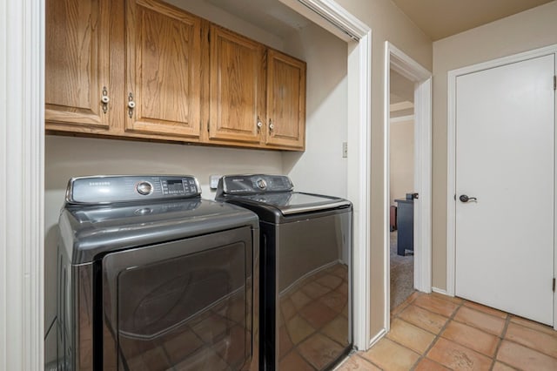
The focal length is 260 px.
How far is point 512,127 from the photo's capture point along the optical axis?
2162 millimetres

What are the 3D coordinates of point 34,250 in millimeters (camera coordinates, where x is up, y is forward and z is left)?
(-166, 673, 624)

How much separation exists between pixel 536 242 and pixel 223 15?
119 inches

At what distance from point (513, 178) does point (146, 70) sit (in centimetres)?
280

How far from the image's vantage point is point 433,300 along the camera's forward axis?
97.1 inches

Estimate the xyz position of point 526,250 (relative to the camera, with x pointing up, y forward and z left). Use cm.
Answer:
(-53, 213, -201)

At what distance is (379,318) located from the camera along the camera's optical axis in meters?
1.90

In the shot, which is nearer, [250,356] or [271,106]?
[250,356]

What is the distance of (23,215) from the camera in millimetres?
648

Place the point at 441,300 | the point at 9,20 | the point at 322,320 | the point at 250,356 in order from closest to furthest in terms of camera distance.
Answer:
the point at 9,20
the point at 250,356
the point at 322,320
the point at 441,300

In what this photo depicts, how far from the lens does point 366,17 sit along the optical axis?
1727mm

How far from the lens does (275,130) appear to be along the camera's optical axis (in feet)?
6.78

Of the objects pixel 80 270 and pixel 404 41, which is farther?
pixel 404 41

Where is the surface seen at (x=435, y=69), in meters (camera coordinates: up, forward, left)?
(1.13, 2.57, -1.53)

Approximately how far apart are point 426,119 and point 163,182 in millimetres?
2424

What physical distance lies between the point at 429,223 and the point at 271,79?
6.63 feet

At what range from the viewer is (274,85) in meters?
2.04

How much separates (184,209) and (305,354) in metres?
1.05

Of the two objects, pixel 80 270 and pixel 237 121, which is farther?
pixel 237 121

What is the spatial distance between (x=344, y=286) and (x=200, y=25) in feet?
6.07

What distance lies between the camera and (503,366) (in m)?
1.62

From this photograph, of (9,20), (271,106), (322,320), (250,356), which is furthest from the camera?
(271,106)

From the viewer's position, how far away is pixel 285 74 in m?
2.13
